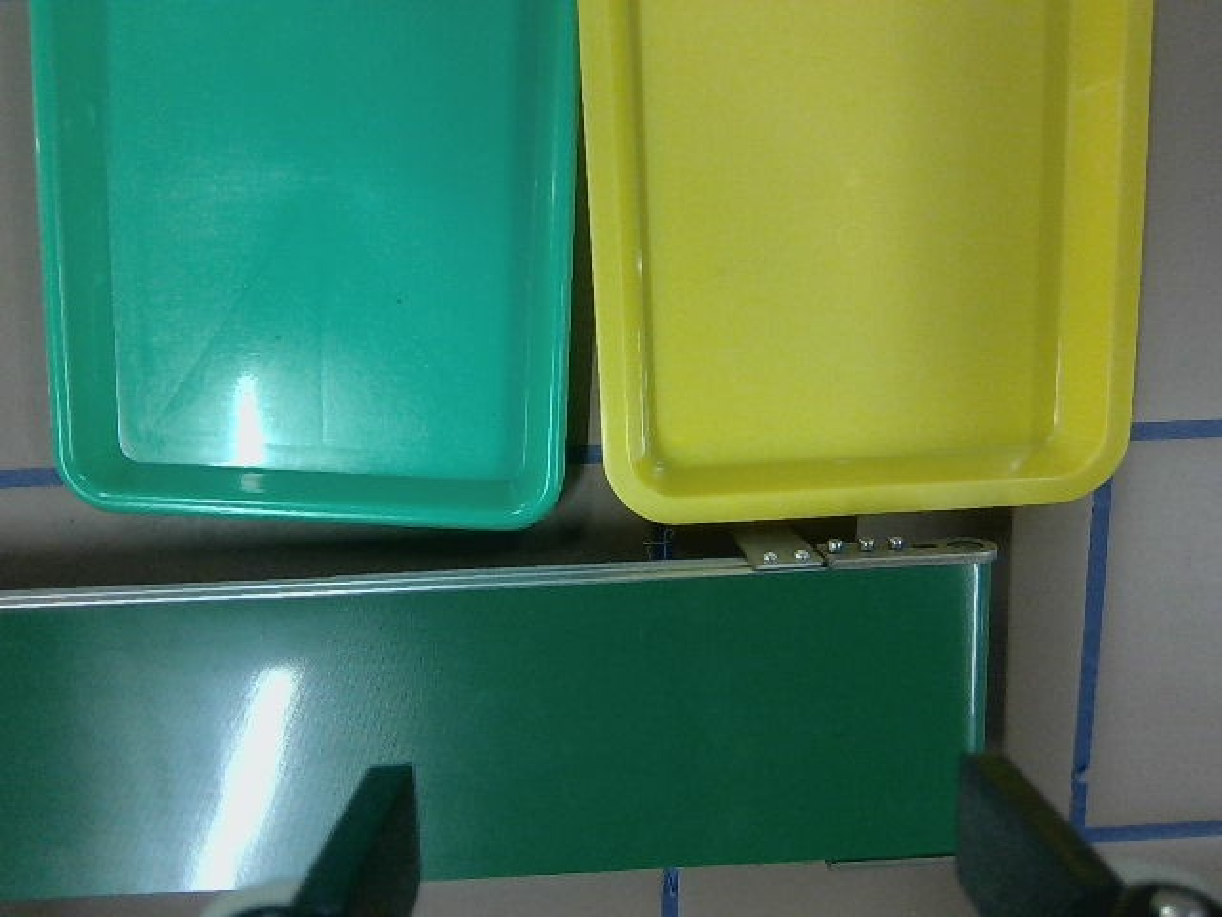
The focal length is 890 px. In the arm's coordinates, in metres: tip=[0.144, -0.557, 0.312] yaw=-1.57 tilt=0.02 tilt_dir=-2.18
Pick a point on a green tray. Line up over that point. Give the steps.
Green tray: at (308, 199)
Spot straight below the gripper: (631, 505)
Error right in the image: about -0.157 m
Error up in the image: about 0.154 m
Image right, in the arm's axes = (cos(yaw), sin(yaw)) = (cos(-1.57), sin(-1.57)) = (0.001, -1.000)
Image up, in the arm's axes = (-sin(yaw), cos(yaw)) = (1.000, 0.001)
Move = error right * image right + error up * image up = -0.157 * (0.001, -1.000) + 0.154 * (1.000, 0.001) = (0.154, 0.157) m
New position = tip + move = (0.144, -0.557) + (0.154, 0.157) = (0.298, -0.400) m
Distance to move = sqrt(0.154^2 + 0.157^2) = 0.220 m
Already lined up (within 0.02 m)? 0.220 >= 0.02, so no
